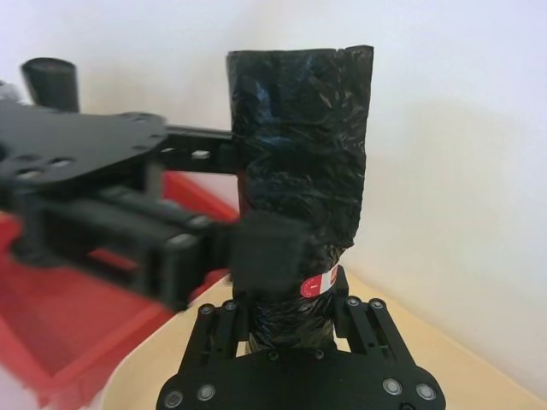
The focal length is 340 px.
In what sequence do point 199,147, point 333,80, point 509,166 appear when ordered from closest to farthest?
point 333,80
point 199,147
point 509,166

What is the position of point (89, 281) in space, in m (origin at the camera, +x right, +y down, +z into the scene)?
(-0.192, 0.079, 0.344)

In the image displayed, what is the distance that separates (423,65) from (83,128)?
23.9cm

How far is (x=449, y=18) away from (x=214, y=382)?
26.3cm

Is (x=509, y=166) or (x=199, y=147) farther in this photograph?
(x=509, y=166)

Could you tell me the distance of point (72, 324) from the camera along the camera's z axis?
0.306 m

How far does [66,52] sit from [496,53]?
0.550 m

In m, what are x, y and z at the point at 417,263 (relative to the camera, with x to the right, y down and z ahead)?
(0.134, 0.055, 0.314)

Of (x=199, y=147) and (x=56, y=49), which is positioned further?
(x=56, y=49)

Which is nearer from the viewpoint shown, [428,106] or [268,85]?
[268,85]

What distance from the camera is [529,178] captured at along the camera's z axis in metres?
0.236

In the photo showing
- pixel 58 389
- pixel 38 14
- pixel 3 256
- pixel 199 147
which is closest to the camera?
pixel 199 147

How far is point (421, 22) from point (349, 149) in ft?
0.634

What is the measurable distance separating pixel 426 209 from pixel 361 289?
0.109m

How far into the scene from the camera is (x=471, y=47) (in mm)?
228

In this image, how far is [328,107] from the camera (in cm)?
10.1

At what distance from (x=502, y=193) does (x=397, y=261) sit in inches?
4.43

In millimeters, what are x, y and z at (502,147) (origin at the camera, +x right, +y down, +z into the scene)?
(163, -42, 239)

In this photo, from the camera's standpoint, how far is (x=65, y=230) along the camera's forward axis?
7.5 cm

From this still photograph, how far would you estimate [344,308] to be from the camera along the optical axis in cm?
14.7

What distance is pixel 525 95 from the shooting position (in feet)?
0.723

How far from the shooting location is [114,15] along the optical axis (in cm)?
42.1

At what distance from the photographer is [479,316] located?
0.975ft
